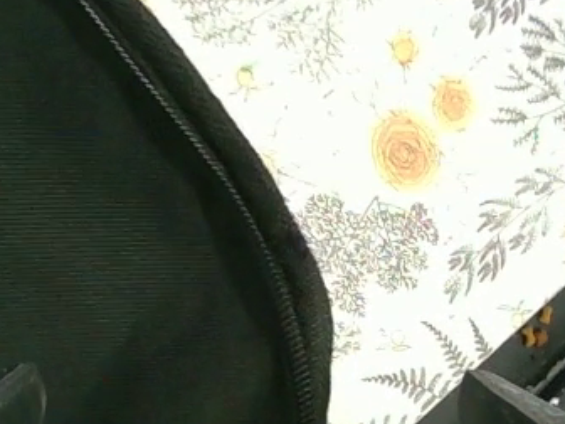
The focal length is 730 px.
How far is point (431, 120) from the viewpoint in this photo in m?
0.375

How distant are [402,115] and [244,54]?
8.6cm

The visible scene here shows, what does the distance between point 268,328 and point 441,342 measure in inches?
7.79

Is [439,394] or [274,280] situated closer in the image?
[274,280]

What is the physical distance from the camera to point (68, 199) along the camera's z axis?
0.173 metres

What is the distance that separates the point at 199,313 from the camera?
0.576ft

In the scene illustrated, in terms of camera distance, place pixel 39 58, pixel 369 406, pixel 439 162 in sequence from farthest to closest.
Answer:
pixel 439 162, pixel 369 406, pixel 39 58

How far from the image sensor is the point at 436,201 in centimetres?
36.7

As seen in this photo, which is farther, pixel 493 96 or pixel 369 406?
pixel 493 96

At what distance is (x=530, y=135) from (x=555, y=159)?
0.067ft

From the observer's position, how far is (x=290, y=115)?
34.1cm

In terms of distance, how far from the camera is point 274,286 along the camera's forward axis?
17.5cm

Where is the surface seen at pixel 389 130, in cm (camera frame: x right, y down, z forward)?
(5.2, -3.9, 36.3)

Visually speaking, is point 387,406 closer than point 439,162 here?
Yes

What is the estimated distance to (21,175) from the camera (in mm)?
170

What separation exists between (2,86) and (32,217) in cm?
3.1

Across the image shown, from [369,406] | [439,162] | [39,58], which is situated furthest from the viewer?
[439,162]

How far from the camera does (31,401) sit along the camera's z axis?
0.450 ft

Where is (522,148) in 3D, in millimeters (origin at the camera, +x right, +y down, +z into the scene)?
(128, -33, 397)

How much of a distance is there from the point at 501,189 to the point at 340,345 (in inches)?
5.01

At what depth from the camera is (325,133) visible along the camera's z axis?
13.68 inches

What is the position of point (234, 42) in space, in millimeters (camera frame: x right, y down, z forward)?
(-22, -76, 337)

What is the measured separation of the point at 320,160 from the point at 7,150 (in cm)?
19.2
